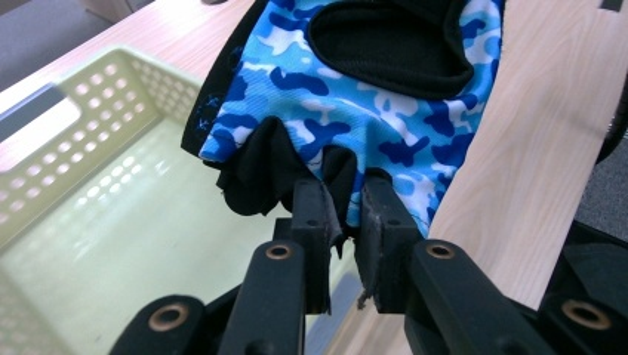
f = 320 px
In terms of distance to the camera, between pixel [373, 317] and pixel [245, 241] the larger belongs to pixel [245, 241].
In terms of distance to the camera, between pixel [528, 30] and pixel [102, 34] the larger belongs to pixel [102, 34].
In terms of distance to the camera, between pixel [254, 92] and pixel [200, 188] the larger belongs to pixel [200, 188].
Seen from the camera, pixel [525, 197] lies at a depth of 265 millimeters.
